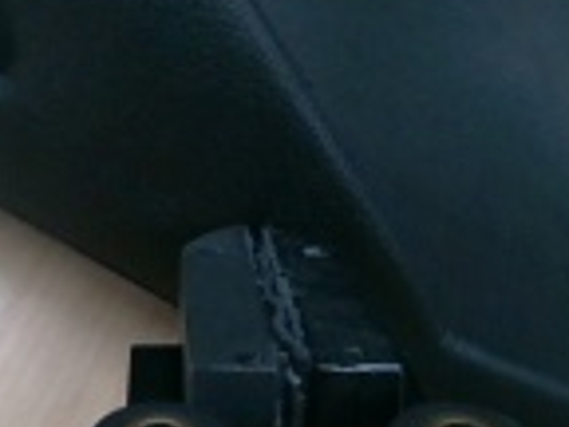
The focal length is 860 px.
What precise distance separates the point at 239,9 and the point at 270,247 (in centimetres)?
2.5

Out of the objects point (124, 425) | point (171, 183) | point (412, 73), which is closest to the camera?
point (124, 425)

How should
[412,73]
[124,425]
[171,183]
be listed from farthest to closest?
[412,73], [171,183], [124,425]

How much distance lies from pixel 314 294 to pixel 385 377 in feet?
0.044

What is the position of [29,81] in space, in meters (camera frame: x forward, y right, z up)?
(0.101, -0.031, 0.016)

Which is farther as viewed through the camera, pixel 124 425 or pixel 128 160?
pixel 128 160

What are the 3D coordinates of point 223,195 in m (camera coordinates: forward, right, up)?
(0.096, -0.007, 0.002)

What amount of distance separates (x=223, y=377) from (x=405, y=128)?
0.239 ft

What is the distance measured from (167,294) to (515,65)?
75 mm

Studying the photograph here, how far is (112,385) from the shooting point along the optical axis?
11.8cm

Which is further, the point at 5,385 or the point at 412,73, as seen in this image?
the point at 412,73

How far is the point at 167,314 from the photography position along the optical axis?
0.399 ft

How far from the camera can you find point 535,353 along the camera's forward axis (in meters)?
0.120

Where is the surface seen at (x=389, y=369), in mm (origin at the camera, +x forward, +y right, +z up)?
(79, 9, -14)

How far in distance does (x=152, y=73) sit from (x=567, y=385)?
0.071m

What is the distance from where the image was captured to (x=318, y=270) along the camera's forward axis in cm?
9.3

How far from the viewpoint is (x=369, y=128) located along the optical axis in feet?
0.448

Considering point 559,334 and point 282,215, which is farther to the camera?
point 559,334

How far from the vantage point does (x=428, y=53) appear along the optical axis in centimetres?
14.8

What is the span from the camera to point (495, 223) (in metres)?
0.141

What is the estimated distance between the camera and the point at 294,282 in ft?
0.296

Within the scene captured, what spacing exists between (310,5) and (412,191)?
0.035m

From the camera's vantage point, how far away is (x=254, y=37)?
3.49 inches
